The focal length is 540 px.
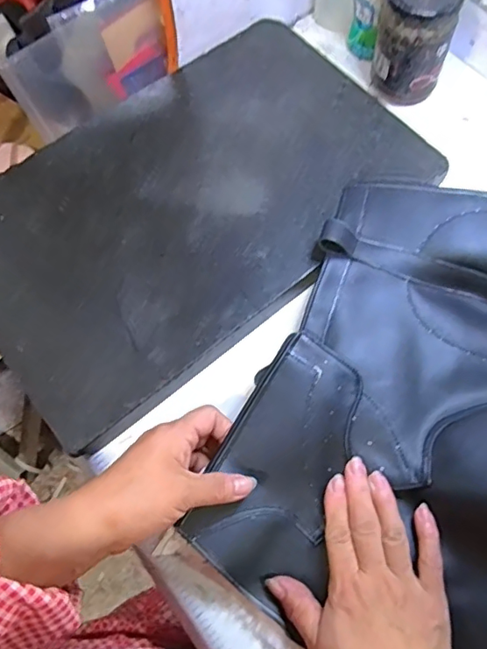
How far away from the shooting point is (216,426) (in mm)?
373

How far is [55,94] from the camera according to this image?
523 millimetres

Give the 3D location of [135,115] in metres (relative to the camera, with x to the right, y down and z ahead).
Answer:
(-0.100, -0.194, 0.517)

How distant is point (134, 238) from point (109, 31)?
203mm

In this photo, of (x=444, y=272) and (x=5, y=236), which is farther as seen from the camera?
(x=5, y=236)

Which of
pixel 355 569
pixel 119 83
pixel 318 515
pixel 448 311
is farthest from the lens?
pixel 119 83

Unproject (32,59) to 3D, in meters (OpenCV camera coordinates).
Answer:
(-0.180, -0.227, 0.486)

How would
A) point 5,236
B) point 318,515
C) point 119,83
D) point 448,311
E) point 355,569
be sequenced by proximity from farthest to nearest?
point 119,83 > point 5,236 > point 448,311 > point 318,515 > point 355,569

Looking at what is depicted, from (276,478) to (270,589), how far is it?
7.1cm

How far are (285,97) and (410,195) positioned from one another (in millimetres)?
158

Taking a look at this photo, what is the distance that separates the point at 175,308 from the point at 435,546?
0.253 metres

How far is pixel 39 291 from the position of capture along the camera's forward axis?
44.2cm

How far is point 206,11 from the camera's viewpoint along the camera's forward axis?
52.0cm

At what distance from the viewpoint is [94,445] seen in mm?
399

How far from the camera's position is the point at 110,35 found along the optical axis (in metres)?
0.511

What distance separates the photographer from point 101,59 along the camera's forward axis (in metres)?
0.523

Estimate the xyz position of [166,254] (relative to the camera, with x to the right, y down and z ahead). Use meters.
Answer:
(-0.062, -0.056, 0.445)

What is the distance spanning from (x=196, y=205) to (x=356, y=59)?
25.1 centimetres

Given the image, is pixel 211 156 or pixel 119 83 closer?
pixel 211 156

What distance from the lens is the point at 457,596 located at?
0.333 metres

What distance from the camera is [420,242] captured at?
42.5 centimetres

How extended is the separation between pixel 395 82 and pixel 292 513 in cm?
40.2

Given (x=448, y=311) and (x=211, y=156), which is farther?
(x=211, y=156)
